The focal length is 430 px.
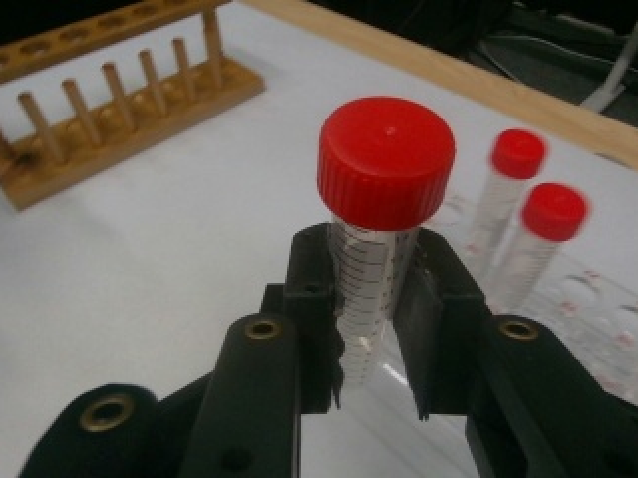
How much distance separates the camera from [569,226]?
147 millimetres

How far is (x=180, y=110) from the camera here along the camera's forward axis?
0.383 m

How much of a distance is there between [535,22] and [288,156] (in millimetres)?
1962

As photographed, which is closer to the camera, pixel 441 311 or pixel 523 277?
pixel 441 311

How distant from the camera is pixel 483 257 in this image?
20.7 centimetres

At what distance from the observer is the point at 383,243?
0.243 feet

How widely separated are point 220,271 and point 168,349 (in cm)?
6.0

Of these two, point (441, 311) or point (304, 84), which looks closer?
point (441, 311)

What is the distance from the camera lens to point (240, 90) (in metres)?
0.407

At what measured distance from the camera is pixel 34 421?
22.7 centimetres

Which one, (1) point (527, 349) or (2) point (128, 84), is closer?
(1) point (527, 349)

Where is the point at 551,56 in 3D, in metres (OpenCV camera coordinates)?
(0.920, -0.723, 1.697)

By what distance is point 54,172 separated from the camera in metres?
0.333

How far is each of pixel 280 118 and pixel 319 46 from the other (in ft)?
0.462

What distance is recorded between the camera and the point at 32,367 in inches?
9.73

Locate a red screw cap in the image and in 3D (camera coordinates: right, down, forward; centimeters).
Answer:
(385, 166), at (0.9, -1.0, 6.1)

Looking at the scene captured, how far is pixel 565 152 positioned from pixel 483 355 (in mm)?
360

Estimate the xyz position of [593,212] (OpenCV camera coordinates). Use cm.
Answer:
(20.5, -2.0, 32.0)
